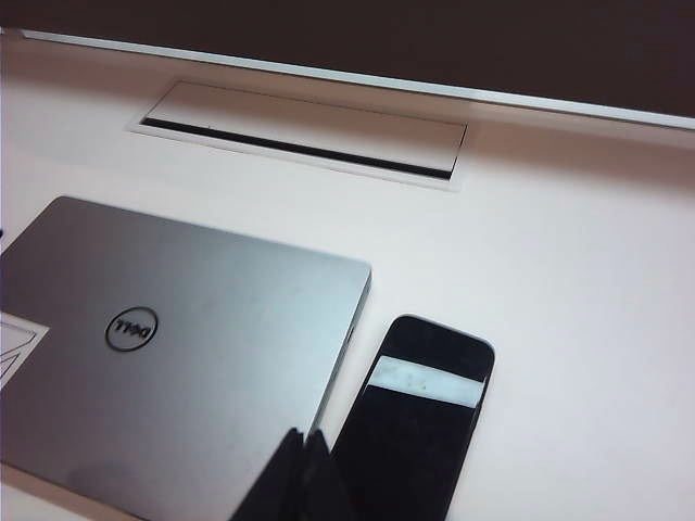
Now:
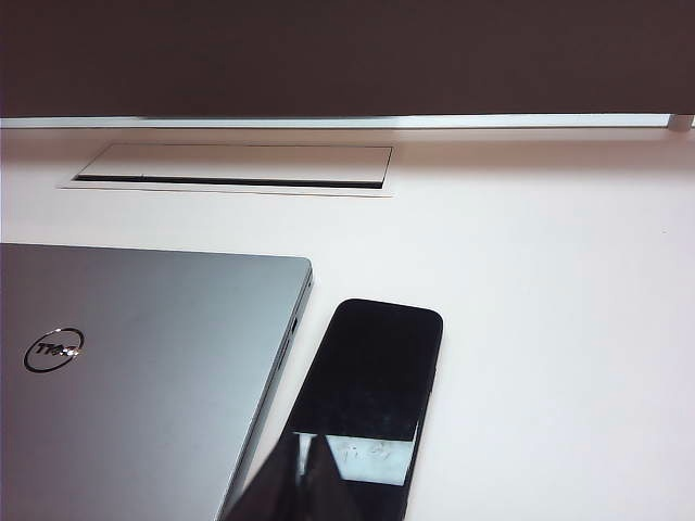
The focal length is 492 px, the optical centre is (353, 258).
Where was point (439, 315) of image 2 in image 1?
[491, 349]
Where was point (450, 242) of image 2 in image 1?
[512, 258]
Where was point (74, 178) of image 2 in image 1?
[141, 121]
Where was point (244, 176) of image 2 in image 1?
[310, 143]
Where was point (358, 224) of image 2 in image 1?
[421, 221]
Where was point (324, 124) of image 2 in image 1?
[396, 85]
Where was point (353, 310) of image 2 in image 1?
[407, 329]
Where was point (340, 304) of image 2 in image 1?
[395, 320]
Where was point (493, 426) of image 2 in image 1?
[527, 472]
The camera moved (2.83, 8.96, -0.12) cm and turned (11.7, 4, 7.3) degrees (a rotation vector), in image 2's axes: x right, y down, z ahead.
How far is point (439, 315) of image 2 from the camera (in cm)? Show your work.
Same point in image 1: (491, 349)
Lens distortion: small
Without the rotation = (491, 349) rotated by (-11.7, -4, -7.3) degrees = (479, 438)
Shift in y = 438 - 315 = 123 px
Pixels from centre = 438 - 258 = 180 px
Depth = (focal length × move down - pixels from centre × move ahead) / shift = (492 × 8.96 - 180 × (-0.12)) / 123 = (4408.32 - (-21.6)) / 123 = 4429.92 / 123 = 36.0 cm
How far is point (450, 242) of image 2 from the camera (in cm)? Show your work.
Same point in image 1: (512, 258)
Lens distortion: small
Without the rotation = (512, 258) rotated by (-11.7, -4, -7.3) degrees = (482, 340)
Shift in y = 340 - 242 = 98 px
Pixels from centre = 340 - 258 = 82 px
Depth = (focal length × move down - pixels from centre × move ahead) / shift = (492 × 8.96 - 82 × (-0.12)) / 98 = (4408.32 - (-9.84)) / 98 = 4418.16 / 98 = 45.1 cm
